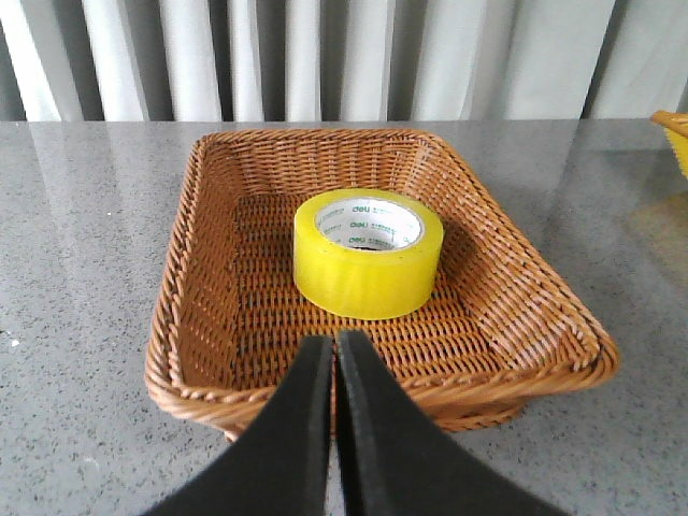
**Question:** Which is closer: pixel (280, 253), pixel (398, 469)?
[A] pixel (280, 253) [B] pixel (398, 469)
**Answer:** [B] pixel (398, 469)

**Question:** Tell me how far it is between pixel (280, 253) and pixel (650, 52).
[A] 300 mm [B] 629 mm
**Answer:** [B] 629 mm

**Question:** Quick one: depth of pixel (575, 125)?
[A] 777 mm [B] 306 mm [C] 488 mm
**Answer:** [A] 777 mm

